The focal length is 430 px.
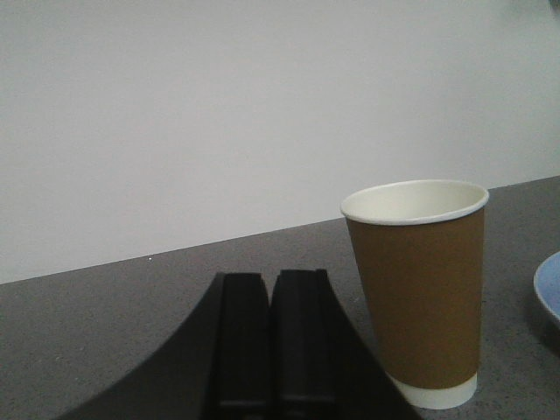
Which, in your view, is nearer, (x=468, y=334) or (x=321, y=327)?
(x=321, y=327)

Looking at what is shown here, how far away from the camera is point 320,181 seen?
0.693m

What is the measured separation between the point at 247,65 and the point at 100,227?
339 millimetres

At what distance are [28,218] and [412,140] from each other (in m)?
0.608

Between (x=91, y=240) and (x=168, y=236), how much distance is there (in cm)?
11.8

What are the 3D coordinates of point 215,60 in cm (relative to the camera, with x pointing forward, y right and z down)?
(64.3, -8.1, -19.5)

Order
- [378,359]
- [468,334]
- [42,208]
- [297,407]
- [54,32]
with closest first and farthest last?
[297,407] → [468,334] → [378,359] → [54,32] → [42,208]

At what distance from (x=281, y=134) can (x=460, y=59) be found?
0.984 ft

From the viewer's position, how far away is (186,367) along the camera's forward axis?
73mm

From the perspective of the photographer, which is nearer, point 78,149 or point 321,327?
point 321,327

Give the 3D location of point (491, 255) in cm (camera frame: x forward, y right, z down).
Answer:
(47.8, 24.2, 7.0)

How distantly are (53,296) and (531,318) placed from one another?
1.807ft

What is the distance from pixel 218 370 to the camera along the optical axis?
0.078 meters

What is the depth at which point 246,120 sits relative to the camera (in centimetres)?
66.4

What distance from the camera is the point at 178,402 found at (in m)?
0.064

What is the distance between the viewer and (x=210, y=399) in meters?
0.068

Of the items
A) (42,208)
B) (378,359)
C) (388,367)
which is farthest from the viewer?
(42,208)

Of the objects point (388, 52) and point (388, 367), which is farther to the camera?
point (388, 52)

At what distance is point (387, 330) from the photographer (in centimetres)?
28.3

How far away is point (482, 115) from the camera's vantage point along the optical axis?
0.693 m

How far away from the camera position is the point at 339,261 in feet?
1.746

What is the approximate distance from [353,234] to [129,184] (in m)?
0.477

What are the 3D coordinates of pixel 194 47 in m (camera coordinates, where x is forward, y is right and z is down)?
(0.636, -0.111, -0.212)
